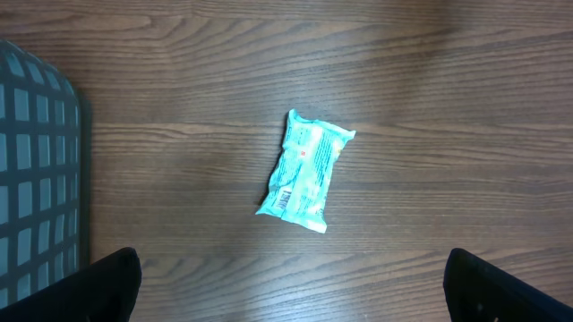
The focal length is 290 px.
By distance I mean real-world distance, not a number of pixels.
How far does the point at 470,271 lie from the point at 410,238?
0.32m

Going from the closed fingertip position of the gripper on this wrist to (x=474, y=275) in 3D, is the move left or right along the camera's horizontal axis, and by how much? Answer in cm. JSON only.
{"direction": "right", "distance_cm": 5.0}

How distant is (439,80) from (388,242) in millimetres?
214

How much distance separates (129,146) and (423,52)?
1.224 feet

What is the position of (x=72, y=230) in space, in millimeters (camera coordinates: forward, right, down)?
(288, -214, 68)

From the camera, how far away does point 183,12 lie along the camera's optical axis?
0.34 meters

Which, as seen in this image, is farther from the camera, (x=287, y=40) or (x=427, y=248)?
(x=427, y=248)

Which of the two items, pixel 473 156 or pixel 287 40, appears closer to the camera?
pixel 287 40

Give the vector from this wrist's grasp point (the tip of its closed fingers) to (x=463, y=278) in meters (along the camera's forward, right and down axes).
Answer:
(-0.017, 0.049, -0.002)

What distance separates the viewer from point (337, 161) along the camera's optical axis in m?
0.36

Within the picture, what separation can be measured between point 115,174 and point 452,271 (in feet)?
1.18

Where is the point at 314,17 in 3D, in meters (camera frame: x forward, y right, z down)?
(0.346, 0.033, -0.173)

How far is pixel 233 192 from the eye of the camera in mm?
351

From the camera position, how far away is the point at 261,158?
0.35 metres

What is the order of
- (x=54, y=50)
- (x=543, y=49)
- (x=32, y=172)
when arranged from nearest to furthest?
(x=32, y=172) → (x=54, y=50) → (x=543, y=49)

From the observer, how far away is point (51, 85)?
25.3 cm

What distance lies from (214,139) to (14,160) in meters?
0.18

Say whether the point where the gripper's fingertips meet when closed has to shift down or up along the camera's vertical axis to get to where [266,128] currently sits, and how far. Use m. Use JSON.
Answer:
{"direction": "up", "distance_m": 0.074}

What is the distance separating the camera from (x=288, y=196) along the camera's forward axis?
1.080ft

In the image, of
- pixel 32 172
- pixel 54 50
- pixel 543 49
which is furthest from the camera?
pixel 543 49

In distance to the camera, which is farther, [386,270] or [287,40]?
[386,270]

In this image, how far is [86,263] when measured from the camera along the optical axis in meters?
0.34

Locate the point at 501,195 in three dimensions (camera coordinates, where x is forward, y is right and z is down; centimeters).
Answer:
(37.5, 27.9, 4.4)

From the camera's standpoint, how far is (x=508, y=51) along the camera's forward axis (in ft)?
1.20

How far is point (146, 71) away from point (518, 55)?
1.512 ft

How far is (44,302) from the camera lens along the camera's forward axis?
2.47 inches

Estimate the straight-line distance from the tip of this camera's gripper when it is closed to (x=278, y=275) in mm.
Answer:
287
